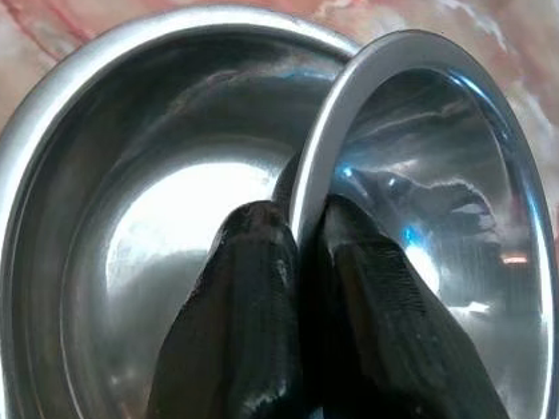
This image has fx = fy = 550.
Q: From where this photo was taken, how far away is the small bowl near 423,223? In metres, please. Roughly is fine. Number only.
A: 0.16
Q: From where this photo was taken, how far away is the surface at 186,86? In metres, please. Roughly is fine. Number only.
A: 0.15
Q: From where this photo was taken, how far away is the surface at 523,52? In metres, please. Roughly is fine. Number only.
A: 0.35
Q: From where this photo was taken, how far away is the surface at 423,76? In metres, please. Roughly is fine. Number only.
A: 0.13
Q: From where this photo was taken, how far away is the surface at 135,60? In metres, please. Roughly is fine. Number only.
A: 0.14
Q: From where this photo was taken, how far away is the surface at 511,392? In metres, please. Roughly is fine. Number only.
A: 0.16
